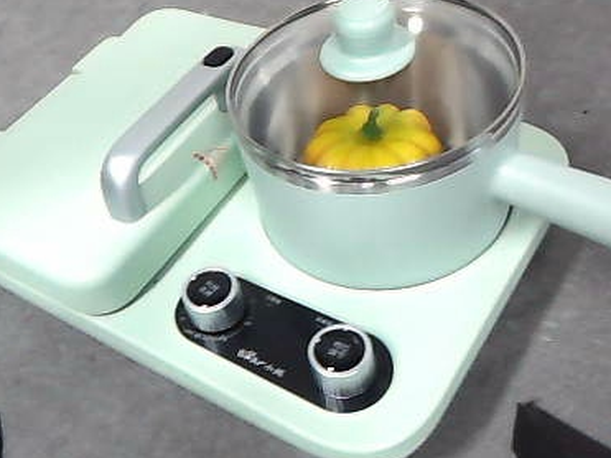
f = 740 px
Could you tell me how far apart the surface at column 201, row 381 and the surface at column 50, row 205 really are in cm? No need to be exact.
16 cm

Could you estimate how far the surface at column 493, row 251 is from the camera in cm? No need to be exact.
43 cm

From where this photo was taken, how far away is the surface at column 9, row 178 in cm? No need to be exact.
48 cm

Checking: how far is the surface at column 511, row 282 from my camera right now in cm? No need to be exact.
42 cm

How much distance lies between the surface at column 493, row 251 and the surface at column 511, row 282, point to point in cm? No need to be exact.
2 cm

Find the depth of the surface at column 195, row 445. Measure in cm. No need to be exact.
43 cm

Determine whether the surface at column 201, row 381 or the surface at column 50, row 205 is closer to the camera.
the surface at column 201, row 381

